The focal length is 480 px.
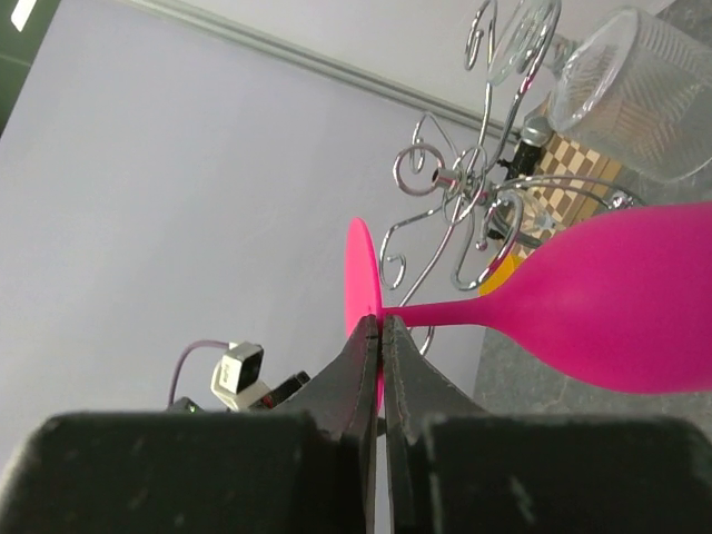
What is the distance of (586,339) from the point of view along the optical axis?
0.170 meters

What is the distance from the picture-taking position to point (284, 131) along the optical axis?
0.968 metres

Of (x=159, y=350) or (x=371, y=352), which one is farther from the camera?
(x=159, y=350)

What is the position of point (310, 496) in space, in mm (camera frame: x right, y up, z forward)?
(-4, -19, 39)

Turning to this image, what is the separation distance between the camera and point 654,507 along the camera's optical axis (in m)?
0.029

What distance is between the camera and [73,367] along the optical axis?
836 mm

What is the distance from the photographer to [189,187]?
3.005 feet

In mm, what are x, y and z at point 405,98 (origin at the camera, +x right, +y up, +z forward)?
(106, 357, 1012)

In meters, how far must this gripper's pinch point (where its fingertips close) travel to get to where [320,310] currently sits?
0.788

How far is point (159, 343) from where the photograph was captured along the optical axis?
0.867 m

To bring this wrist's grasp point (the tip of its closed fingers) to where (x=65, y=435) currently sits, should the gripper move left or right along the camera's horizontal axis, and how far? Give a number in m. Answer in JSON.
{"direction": "left", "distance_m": 0.029}

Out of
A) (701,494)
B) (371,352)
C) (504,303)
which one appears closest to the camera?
(701,494)

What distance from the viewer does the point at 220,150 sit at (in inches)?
36.89

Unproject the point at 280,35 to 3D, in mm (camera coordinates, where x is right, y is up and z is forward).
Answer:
(-148, 461, 963)

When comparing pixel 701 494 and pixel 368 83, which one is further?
pixel 368 83

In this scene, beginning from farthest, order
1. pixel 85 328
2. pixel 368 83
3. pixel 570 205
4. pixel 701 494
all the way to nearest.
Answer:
pixel 368 83 > pixel 85 328 > pixel 570 205 > pixel 701 494

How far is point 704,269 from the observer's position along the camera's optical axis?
0.165m

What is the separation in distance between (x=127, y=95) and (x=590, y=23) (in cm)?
81.4

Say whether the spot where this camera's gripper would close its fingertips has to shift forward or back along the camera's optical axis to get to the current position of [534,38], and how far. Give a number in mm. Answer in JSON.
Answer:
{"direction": "forward", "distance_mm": 77}

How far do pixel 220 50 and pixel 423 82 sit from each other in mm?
409

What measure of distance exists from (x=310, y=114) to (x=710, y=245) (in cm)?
89.7

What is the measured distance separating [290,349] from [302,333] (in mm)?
37

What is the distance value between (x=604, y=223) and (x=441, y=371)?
0.807 m

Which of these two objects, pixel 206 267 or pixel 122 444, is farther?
pixel 206 267

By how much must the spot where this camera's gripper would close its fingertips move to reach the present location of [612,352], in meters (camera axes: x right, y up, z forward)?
(0.085, -0.013, 0.020)

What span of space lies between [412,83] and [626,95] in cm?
83.3

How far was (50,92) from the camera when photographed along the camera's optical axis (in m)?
0.891
